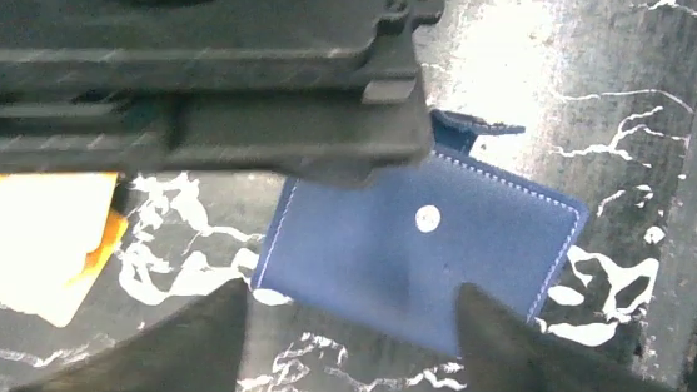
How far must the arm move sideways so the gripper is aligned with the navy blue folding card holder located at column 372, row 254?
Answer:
Right 0.3 in
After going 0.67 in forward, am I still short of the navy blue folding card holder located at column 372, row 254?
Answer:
Yes
